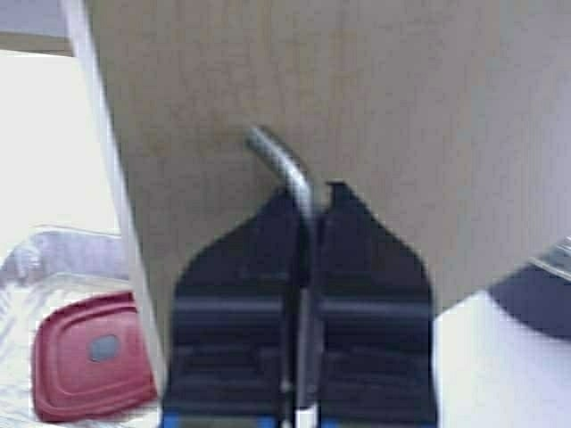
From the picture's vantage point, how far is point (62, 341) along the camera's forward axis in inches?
24.67

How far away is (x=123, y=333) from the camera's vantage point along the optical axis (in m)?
0.639

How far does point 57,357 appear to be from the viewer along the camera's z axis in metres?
0.611

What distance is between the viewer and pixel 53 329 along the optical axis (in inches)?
24.83

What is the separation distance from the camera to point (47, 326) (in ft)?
2.061

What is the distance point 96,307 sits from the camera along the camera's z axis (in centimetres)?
65.9

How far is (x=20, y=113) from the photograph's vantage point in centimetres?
100.8
